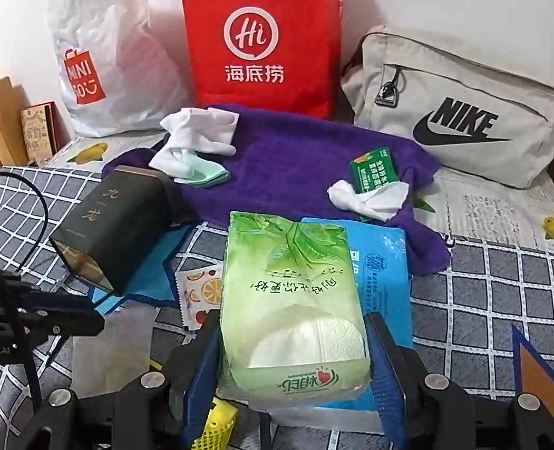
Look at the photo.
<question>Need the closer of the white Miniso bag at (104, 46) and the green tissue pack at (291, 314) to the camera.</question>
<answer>The green tissue pack.</answer>
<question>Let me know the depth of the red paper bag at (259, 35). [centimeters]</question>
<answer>Roughly 41.4 centimeters.</answer>
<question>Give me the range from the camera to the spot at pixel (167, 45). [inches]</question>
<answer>Roughly 22.2 inches.</answer>
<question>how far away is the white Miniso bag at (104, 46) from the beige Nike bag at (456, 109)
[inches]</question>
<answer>Roughly 20.4 inches.</answer>
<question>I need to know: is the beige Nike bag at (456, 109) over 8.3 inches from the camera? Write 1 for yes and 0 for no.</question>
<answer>1</answer>
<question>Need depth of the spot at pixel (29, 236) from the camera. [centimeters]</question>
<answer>Roughly 34.9 centimeters.</answer>
